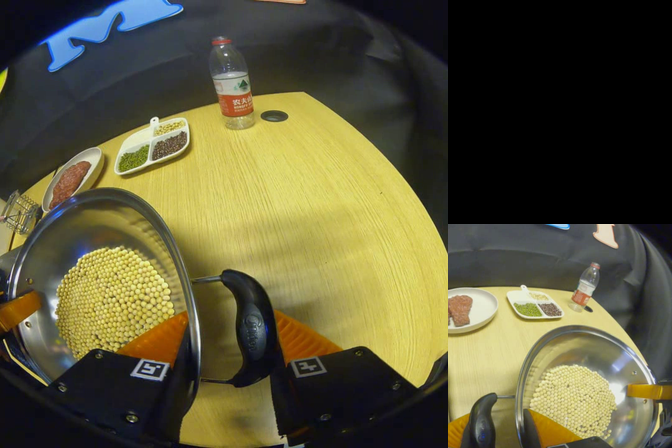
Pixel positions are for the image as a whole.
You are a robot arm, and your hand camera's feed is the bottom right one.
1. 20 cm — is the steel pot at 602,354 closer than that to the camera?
nope
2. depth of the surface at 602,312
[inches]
24.8 in, roughly.
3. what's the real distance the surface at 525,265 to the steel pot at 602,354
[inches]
Estimated: 16.4 in.
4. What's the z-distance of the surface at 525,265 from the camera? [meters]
Somewhere near 0.441 m.
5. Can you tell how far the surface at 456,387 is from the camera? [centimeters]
16.6 cm or so.
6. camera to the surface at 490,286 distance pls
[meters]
Approximately 0.437 m.
